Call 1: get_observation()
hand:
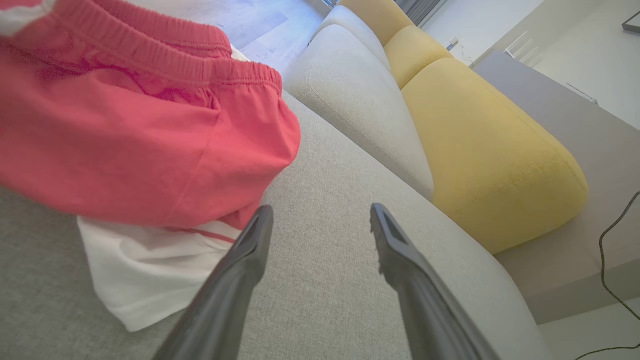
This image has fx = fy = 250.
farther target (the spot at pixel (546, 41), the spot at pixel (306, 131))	the spot at pixel (546, 41)
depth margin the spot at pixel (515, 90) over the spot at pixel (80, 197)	1155 mm
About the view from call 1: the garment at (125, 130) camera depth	110 mm
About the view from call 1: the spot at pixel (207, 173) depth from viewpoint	132 mm
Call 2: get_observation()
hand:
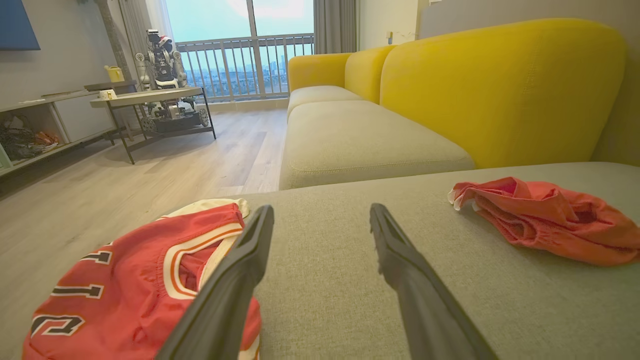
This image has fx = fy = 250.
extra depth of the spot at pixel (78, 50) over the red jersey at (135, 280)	2052 mm
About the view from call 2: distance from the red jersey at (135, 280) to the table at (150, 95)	2081 mm
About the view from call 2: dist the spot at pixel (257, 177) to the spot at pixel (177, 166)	681 mm
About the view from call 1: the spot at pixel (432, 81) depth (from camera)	1327 mm
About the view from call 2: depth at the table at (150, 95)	1800 mm
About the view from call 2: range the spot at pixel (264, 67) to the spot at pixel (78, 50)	2173 mm
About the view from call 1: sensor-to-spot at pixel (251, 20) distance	1554 mm
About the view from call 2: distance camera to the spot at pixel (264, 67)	3716 mm
